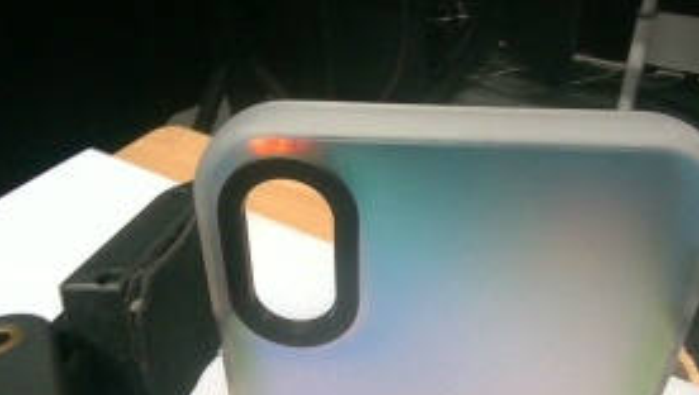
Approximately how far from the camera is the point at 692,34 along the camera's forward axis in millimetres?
1356

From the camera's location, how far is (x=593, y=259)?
7.1 cm

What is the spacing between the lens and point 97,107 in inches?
53.17

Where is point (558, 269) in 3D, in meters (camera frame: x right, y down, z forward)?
(0.028, 0.010, 0.072)

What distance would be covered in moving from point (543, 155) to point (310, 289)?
0.36m

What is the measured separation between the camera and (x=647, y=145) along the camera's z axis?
6.3 cm

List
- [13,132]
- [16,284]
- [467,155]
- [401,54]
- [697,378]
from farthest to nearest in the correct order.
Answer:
[401,54] → [13,132] → [16,284] → [697,378] → [467,155]

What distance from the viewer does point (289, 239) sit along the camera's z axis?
45.5 cm

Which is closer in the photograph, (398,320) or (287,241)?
(398,320)

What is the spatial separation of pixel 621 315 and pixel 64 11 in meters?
1.37

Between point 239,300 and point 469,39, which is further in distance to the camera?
point 469,39

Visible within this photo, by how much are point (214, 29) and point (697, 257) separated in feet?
5.16

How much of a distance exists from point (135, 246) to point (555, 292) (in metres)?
0.06

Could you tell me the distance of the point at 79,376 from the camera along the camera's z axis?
0.07 metres

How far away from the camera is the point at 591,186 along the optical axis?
0.07 metres

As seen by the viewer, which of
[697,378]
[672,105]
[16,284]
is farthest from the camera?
[672,105]

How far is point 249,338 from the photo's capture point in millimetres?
80

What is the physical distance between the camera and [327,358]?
8.1cm

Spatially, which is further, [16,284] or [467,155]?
[16,284]

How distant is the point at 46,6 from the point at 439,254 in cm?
133.5

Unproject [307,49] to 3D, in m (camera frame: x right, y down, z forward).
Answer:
(-0.115, -0.420, 1.557)

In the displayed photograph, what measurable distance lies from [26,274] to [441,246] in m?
0.46

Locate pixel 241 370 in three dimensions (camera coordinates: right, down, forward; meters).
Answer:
(-0.016, 0.026, 0.084)
